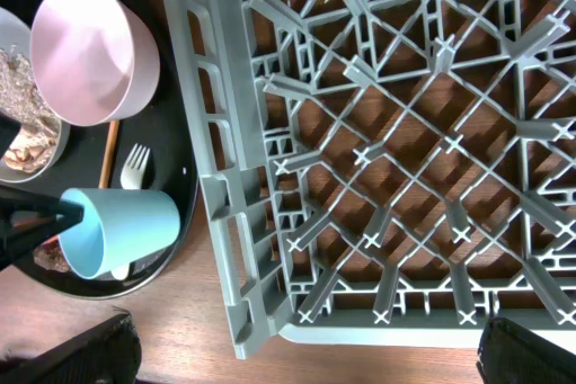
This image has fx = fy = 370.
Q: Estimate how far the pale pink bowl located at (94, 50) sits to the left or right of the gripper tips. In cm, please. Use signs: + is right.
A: -21.7
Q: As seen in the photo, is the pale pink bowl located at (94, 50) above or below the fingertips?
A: above
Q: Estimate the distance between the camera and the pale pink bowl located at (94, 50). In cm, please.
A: 36.1
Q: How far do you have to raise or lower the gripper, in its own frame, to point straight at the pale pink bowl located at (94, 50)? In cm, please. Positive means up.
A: 5.9
